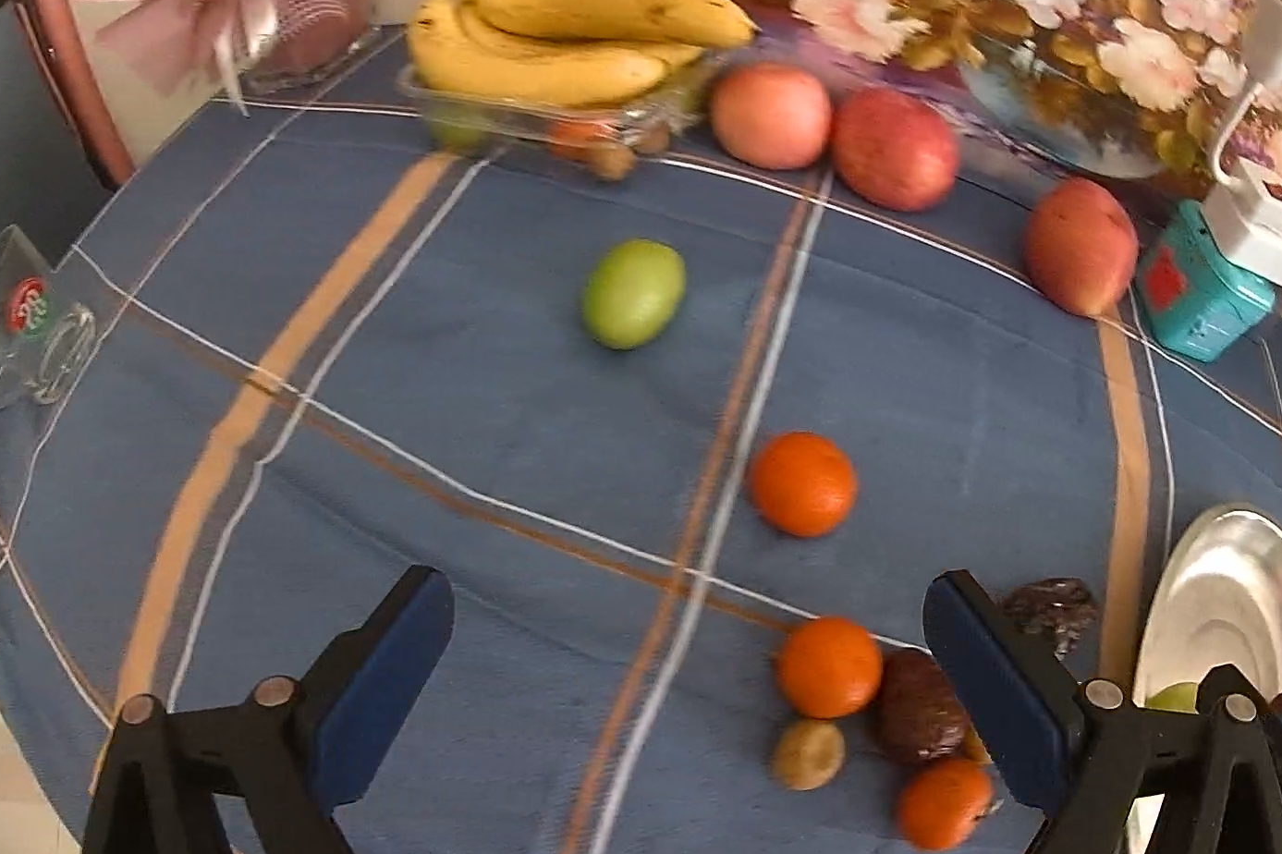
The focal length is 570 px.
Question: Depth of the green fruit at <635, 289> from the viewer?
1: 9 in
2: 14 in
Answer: 1

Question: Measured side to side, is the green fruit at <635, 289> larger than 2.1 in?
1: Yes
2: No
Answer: 2

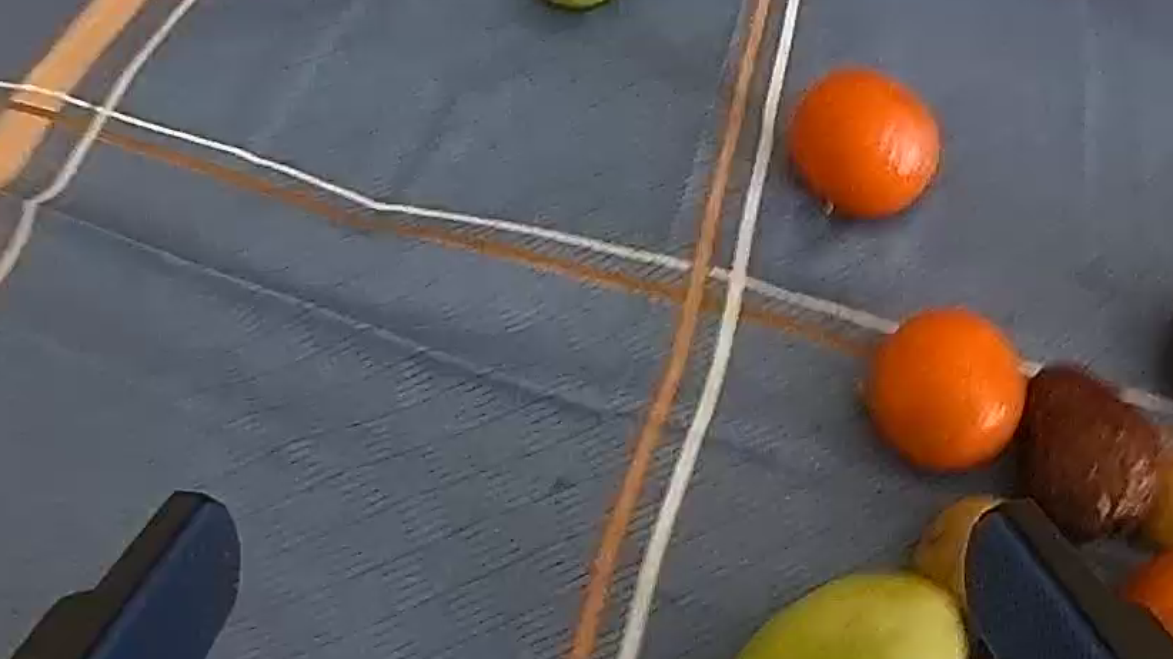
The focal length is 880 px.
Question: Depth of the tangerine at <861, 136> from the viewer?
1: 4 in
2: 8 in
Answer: 2

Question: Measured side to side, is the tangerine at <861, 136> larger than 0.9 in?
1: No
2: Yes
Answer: 2

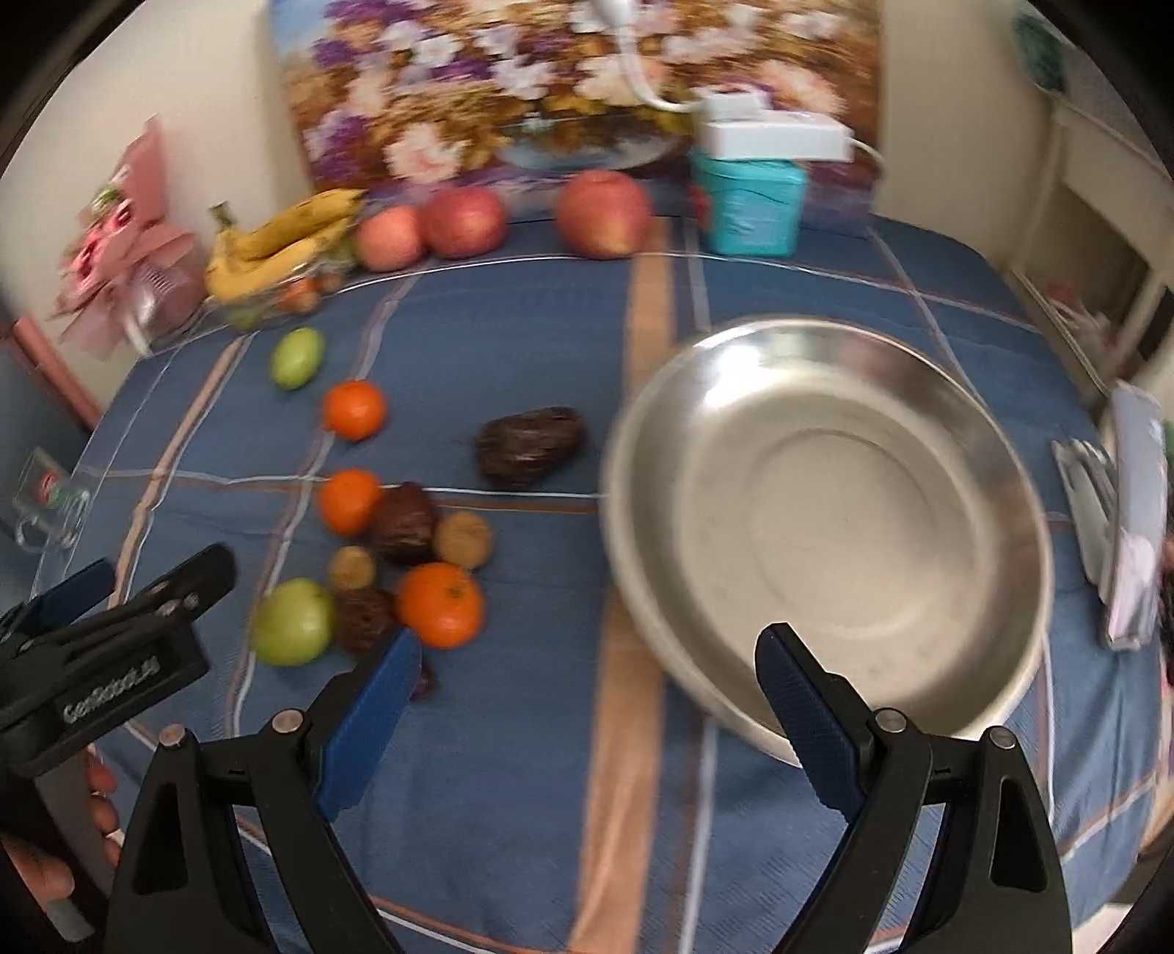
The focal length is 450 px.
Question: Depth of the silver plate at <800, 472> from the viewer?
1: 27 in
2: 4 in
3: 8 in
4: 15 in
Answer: 3

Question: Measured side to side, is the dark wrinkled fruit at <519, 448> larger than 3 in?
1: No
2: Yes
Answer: 1

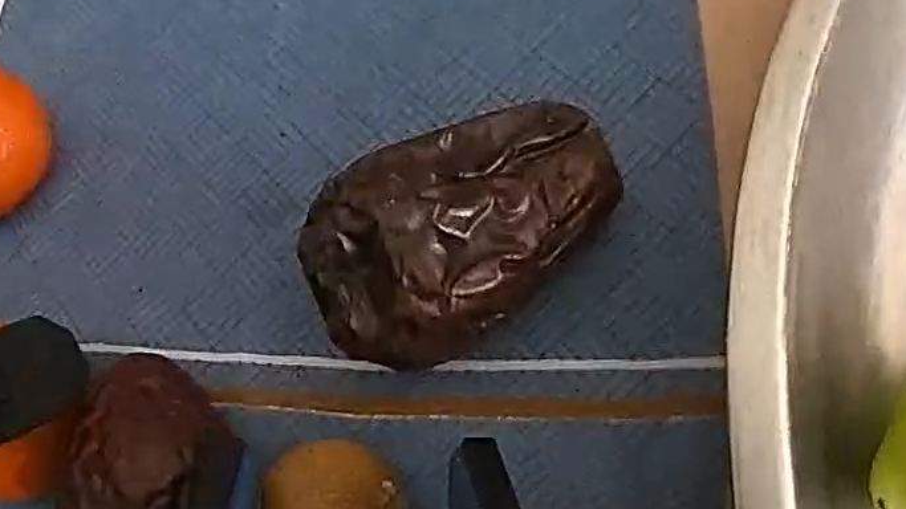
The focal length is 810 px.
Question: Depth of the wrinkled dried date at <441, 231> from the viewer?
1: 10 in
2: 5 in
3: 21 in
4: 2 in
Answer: 2

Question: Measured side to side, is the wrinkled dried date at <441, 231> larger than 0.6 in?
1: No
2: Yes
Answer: 2

